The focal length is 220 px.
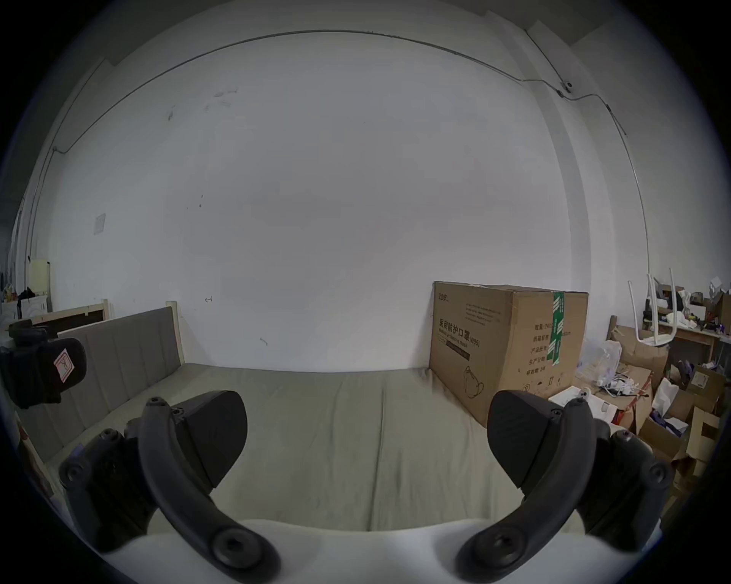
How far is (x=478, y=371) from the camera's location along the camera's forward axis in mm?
712

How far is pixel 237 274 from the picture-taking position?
3.357 ft

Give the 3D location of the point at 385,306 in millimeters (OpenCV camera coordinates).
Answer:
(108, 75, 1132)

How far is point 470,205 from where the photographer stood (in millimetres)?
1132

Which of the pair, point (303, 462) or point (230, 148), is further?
point (230, 148)

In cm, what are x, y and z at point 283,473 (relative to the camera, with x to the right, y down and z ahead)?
(-21.8, 48.4, 41.8)

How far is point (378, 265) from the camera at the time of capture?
111.0 cm

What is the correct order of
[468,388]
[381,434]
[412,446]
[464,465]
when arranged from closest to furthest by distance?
[464,465], [412,446], [381,434], [468,388]

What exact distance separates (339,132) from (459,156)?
2.436 ft

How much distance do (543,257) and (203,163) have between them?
2.387 m

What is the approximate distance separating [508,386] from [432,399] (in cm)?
34.3

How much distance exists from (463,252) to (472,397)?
0.792 m

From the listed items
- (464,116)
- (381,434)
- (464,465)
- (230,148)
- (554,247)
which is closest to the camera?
(464,465)

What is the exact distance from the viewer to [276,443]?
1.759ft

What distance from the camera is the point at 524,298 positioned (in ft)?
1.829

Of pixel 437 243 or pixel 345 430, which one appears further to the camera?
pixel 437 243

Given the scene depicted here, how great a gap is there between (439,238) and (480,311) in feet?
1.796

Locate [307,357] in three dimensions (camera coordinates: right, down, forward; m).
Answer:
(-0.311, 0.350, 1.102)

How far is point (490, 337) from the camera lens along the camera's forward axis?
66.0 cm

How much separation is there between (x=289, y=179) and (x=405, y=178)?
2.081 ft

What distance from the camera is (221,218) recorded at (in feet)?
3.227

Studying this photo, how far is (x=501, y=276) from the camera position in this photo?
1200mm

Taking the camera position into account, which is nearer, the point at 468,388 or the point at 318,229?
the point at 468,388
